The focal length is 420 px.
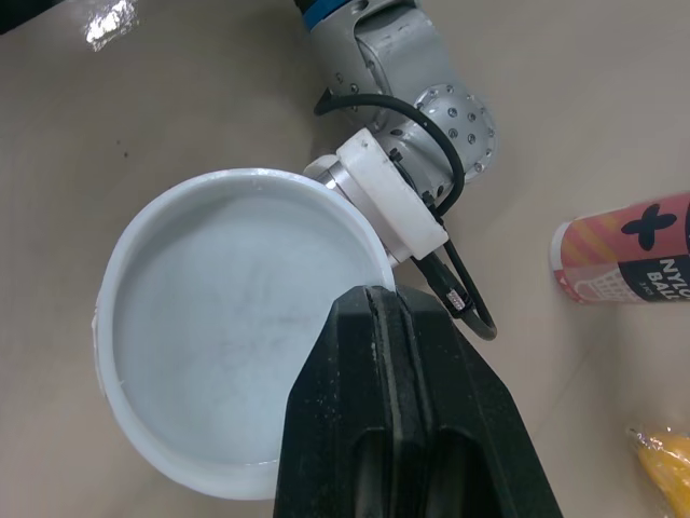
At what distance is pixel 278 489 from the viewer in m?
0.054

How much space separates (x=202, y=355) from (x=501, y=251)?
0.235m

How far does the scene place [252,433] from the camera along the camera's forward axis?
97 mm

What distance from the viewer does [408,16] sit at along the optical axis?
0.210 m

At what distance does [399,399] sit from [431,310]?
2.0 centimetres

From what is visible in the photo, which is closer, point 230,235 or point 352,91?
point 230,235

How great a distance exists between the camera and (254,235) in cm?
10.4

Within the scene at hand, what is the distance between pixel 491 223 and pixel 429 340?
0.776 ft

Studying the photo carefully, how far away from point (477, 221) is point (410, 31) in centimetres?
12.7

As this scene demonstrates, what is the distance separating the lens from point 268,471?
92 mm

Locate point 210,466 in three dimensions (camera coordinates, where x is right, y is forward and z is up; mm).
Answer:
(-29, 91, -44)

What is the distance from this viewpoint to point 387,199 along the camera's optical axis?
0.140m

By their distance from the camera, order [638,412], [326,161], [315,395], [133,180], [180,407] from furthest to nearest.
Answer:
[638,412] → [133,180] → [326,161] → [180,407] → [315,395]

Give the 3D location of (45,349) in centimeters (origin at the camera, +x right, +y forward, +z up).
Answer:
(-13.8, 19.2, -4.0)

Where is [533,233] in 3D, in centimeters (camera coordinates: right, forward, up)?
(13.1, 29.8, 1.9)

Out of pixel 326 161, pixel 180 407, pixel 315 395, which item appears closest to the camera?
pixel 315 395

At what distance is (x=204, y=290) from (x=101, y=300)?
0.022m

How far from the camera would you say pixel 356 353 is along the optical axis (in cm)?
6.7

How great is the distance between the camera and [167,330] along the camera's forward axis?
9.9 centimetres

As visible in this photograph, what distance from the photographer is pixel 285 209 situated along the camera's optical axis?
4.02 inches

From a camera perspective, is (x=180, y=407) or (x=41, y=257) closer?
(x=180, y=407)

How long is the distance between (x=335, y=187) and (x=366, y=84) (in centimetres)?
9.5

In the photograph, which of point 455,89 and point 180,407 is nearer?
point 180,407
